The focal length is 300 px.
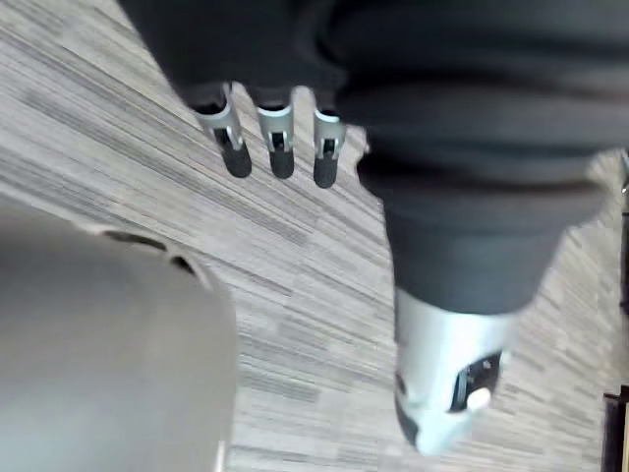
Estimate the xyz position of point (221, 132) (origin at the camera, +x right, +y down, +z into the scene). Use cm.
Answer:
(-4.7, -5.3, 13.9)

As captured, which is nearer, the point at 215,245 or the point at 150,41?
the point at 150,41

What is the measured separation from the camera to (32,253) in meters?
0.120

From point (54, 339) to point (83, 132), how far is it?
50.5cm

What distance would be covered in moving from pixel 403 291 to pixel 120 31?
681 mm

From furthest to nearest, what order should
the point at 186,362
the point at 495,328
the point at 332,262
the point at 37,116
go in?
the point at 332,262, the point at 37,116, the point at 186,362, the point at 495,328

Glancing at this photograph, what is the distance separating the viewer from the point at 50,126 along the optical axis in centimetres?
44.5

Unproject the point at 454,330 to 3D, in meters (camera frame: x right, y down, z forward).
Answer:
(0.028, 0.018, 0.063)

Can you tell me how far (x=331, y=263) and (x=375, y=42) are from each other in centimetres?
59.5

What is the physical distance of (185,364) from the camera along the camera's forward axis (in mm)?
128

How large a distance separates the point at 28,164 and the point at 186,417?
1.682ft

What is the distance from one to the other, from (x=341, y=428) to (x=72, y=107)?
0.734 metres

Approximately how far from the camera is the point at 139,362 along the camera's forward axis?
113 millimetres

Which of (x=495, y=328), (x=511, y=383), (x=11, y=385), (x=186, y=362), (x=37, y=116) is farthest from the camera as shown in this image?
(x=511, y=383)

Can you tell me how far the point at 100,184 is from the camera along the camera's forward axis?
1.514 ft

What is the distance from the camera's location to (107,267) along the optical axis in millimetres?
132

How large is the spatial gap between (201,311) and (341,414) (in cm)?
55.1

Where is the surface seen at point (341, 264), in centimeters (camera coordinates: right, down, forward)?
(4.2, 4.1, 65.1)

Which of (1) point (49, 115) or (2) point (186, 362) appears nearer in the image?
(2) point (186, 362)

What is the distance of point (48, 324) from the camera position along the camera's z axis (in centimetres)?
10.2

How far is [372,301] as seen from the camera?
675 mm

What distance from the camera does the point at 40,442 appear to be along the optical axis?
3.44 inches

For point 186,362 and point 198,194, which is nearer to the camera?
point 186,362
